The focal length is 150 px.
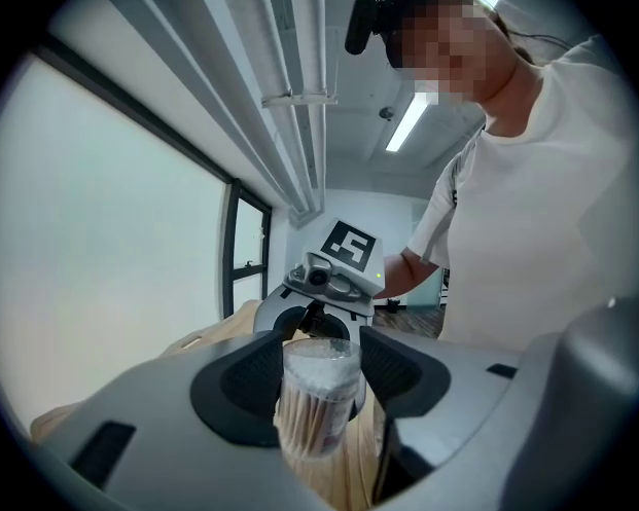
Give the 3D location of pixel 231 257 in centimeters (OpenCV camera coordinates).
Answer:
(-78.6, 2.0, 127.5)

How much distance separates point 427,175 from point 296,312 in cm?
433.2

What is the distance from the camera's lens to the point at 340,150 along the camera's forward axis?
2859mm

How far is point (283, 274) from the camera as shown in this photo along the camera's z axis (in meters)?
2.147

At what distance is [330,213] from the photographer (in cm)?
312.7

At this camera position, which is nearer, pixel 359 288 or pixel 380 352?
pixel 380 352

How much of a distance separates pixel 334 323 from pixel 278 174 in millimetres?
1782

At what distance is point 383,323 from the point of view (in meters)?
2.509

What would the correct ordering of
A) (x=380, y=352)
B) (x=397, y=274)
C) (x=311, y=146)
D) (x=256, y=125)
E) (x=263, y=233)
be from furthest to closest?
(x=311, y=146) → (x=263, y=233) → (x=256, y=125) → (x=397, y=274) → (x=380, y=352)

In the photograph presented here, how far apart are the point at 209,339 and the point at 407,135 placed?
2.794 metres

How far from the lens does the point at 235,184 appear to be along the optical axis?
48.51 inches

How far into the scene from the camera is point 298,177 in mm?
1653

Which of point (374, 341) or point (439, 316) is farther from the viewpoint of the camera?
point (439, 316)

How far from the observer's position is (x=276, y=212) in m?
2.170

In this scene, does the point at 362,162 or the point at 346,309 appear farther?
the point at 362,162

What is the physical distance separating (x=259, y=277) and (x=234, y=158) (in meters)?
1.547

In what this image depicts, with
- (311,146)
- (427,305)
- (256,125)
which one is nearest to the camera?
(256,125)

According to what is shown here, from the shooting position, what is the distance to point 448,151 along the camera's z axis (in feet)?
7.567

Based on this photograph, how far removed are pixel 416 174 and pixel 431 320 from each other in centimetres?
321.0

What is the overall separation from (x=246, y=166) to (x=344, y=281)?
4.082 ft

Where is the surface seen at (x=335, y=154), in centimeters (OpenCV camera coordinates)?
(35.8, -218.8, 301.2)

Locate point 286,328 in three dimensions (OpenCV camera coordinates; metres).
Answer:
(-0.035, 0.077, 0.154)

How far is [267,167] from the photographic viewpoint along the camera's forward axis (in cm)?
129.7
